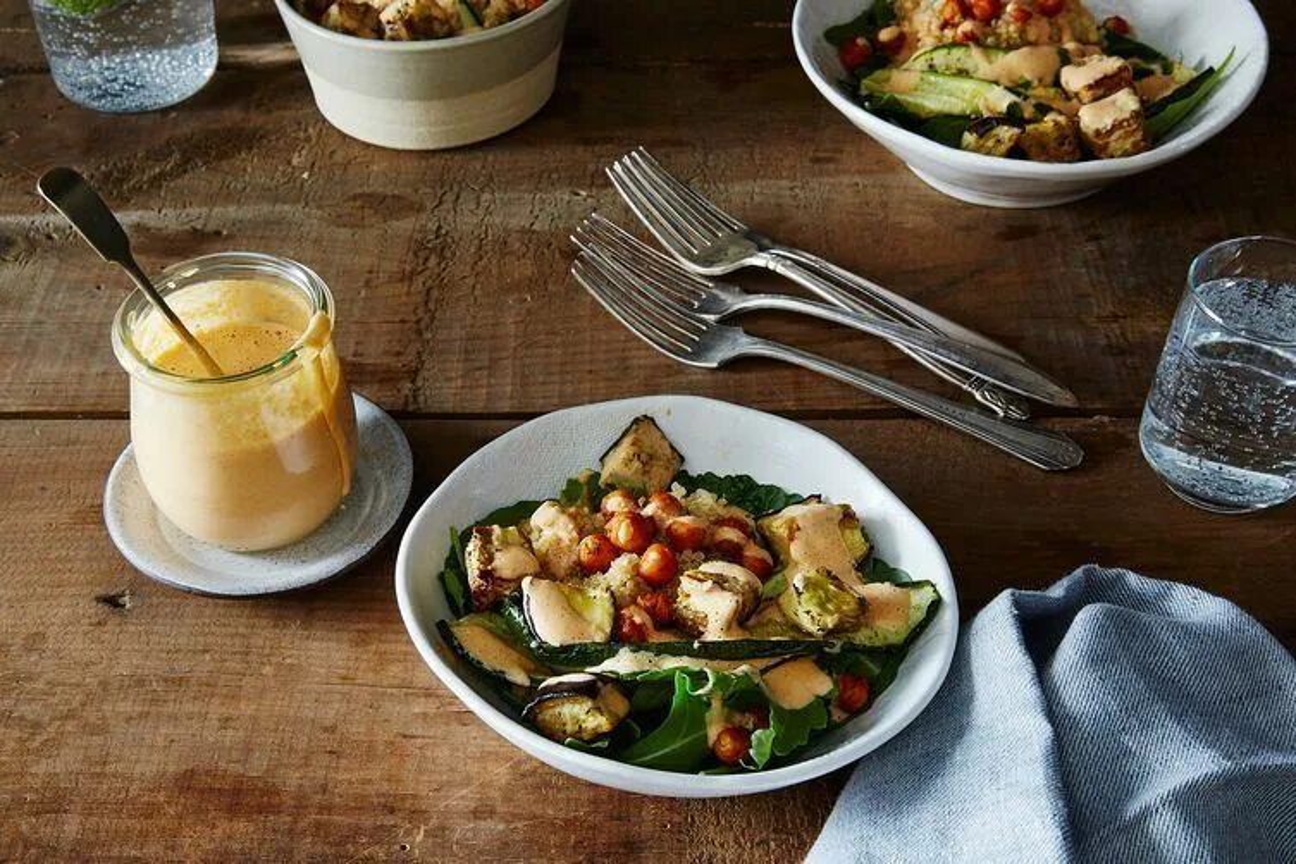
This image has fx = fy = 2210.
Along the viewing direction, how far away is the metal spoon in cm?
77.2 cm.
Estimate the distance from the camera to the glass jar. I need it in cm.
78.5 cm.
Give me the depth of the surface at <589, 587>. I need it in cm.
76.7 cm.
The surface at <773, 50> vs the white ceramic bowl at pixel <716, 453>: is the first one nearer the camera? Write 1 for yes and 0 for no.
0
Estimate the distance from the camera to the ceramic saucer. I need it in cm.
82.4 cm.
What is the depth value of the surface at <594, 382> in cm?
92.2 cm.
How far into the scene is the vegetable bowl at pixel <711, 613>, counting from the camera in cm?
74.1 cm.
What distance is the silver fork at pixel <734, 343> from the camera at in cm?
92.9 cm.
